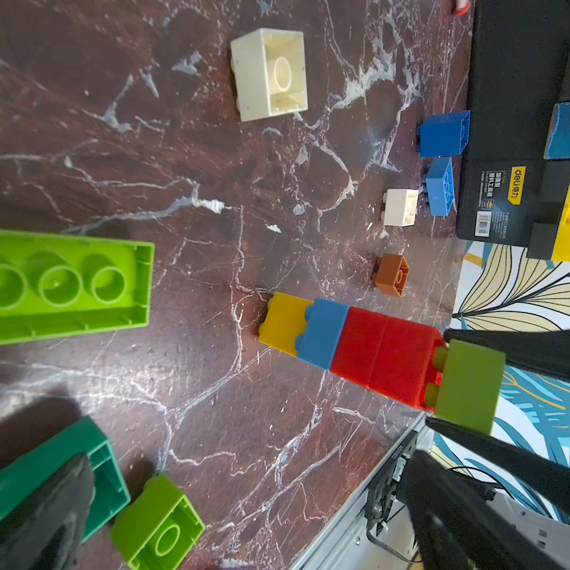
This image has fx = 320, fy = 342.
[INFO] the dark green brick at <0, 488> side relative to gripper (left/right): Left.
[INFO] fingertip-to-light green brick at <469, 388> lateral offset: Right by 9 cm.
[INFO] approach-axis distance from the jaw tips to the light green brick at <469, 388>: 3 cm.
